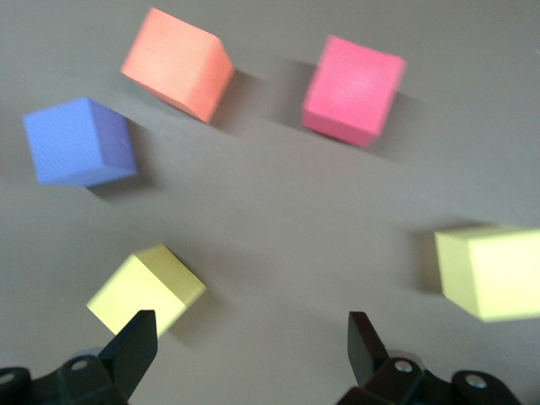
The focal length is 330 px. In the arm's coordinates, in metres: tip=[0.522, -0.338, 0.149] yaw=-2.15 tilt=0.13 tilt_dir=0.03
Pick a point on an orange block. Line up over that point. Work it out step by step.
Orange block: pixel (179, 61)
Going straight down, the gripper lands at: (274, 273)
Offset right in the image ≈ -0.069 m
Offset up in the image ≈ 0.183 m
Image right, in the arm's axes = (cos(yaw), sin(yaw)) = (cos(-2.15), sin(-2.15)) = (-0.547, -0.837)
Image up, in the arm's axes = (-sin(yaw), cos(yaw)) = (0.837, -0.547)
Move = offset right × image right + offset up × image up = -0.069 × (-0.547, -0.837) + 0.183 × (0.837, -0.547) = (0.191, -0.042) m
New position = tip + move = (0.522, -0.338) + (0.191, -0.042) = (0.713, -0.380) m
Length of the move = √(0.191² + (-0.042)²) = 0.196 m
Lined up already (within 0.02 m)? 0.196 ≥ 0.02, so no
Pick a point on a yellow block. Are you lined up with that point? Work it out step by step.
Yellow block: pixel (153, 280)
Going straight down, the gripper lands at: (274, 273)
Offset right in the image ≈ -0.096 m
Offset up in the image ≈ 0.006 m (measured in the arm's xy plane; from this camera angle, the point appears below the landing spot)
Image right, in the arm's axes = (cos(yaw), sin(yaw)) = (cos(-2.15), sin(-2.15)) = (-0.547, -0.837)
Image up, in the arm's axes = (-sin(yaw), cos(yaw)) = (0.837, -0.547)
Move = offset right × image right + offset up × image up = -0.096 × (-0.547, -0.837) + 0.006 × (0.837, -0.547) = (0.058, 0.077) m
New position = tip + move = (0.522, -0.338) + (0.058, 0.077) = (0.580, -0.261) m
Length of the move = √(0.058² + 0.077²) = 0.096 m
Lined up (within 0.02 m)? 0.096 ≥ 0.02, so no
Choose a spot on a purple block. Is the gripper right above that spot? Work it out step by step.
Purple block: pixel (79, 143)
Going straight down, the gripper lands at: (274, 273)
Offset right in the image ≈ -0.157 m
Offset up in the image ≈ 0.121 m
Image right, in the arm's axes = (cos(yaw), sin(yaw)) = (cos(-2.15), sin(-2.15)) = (-0.547, -0.837)
Image up, in the arm's axes = (-sin(yaw), cos(yaw)) = (0.837, -0.547)
Move = offset right × image right + offset up × image up = -0.157 × (-0.547, -0.837) + 0.121 × (0.837, -0.547) = (0.187, 0.065) m
New position = tip + move = (0.522, -0.338) + (0.187, 0.065) = (0.709, -0.273) m
Length of the move = √(0.187² + 0.065²) = 0.198 m
Lined up (within 0.02 m)? 0.198 ≥ 0.02, so no
